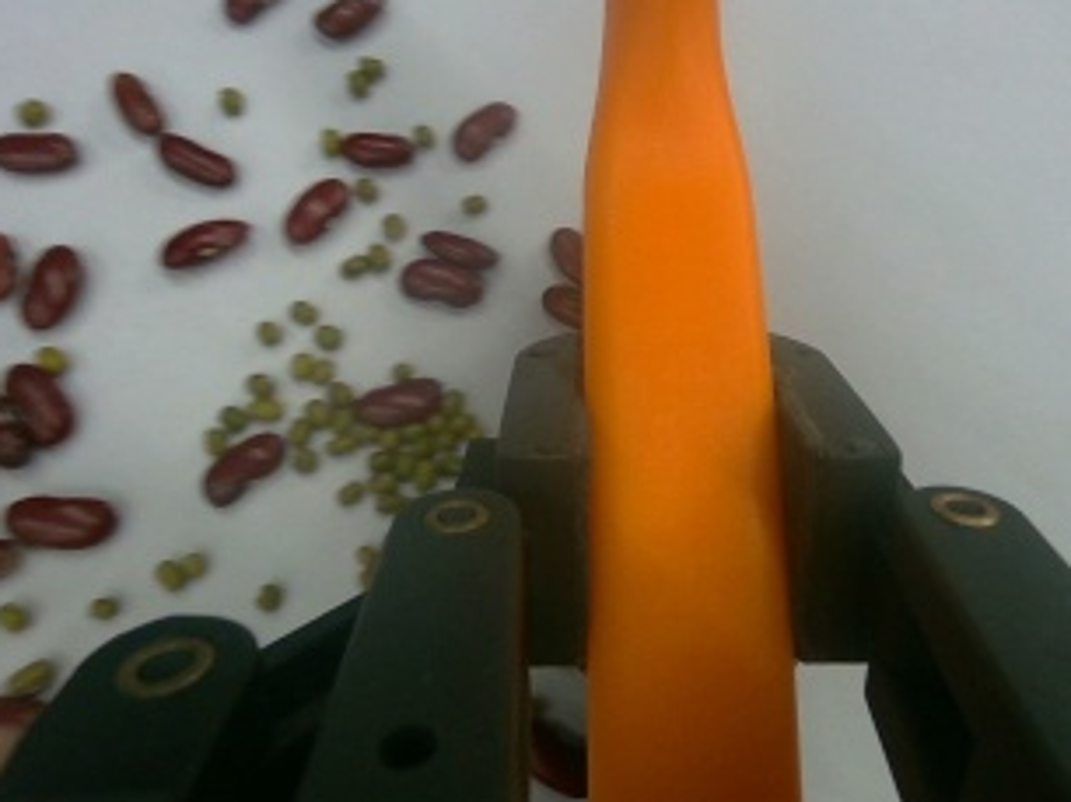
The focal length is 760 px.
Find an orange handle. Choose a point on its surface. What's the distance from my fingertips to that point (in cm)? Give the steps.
Where the fingertips would meet: at (668, 450), depth ~ 11.2 cm
Orange handle: at (694, 747), depth ~ 7.1 cm
Forward = object depth - fingertip depth = 7.1 - 11.2 = -4.1 cm
Right of the fingertips ~ -0.1 cm
Down from the fingertips ~ 2.6 cm
Total distance = sqrt(forward**2 + right**2 + down**2) = sqrt((-4.1)**2 + (-0.1)**2 + 2.6**2) = 4.9 cm
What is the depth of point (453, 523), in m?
0.070
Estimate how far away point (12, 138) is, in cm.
14.3
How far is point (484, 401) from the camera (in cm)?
14.9
